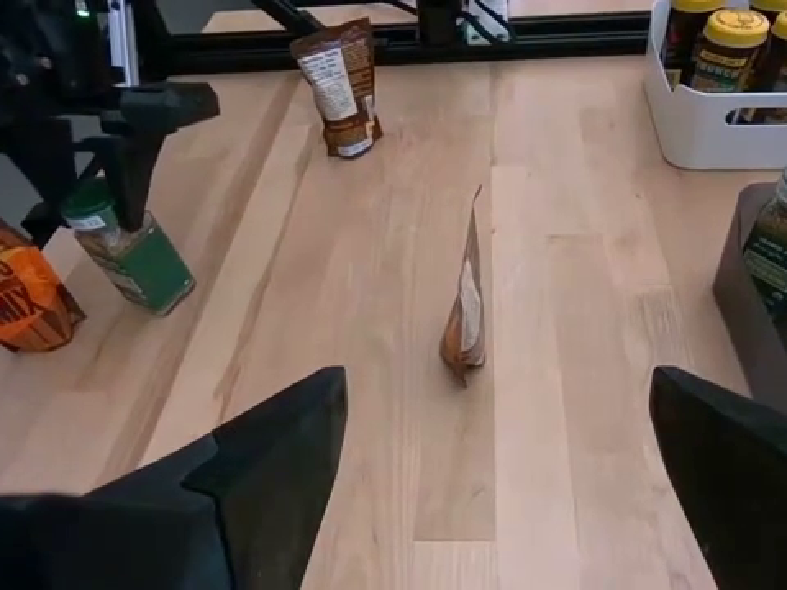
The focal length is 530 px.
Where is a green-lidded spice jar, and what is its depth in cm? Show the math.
Pixel: (138, 259)
Opposite edges: (80, 188), (176, 302)
Size in pixels = sqrt((176 - 80)^2 + (302 - 188)^2) = 149 px
Physical size ≈ 11.0 cm
Distance = focal length * physical size / size in pixels = 530 * 11.0 / 149 = 39.1 cm
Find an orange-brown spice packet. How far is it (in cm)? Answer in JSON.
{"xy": [463, 344], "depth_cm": 34.0}
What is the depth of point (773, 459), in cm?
7.2
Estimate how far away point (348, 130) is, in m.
0.519
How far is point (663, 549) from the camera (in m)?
0.295
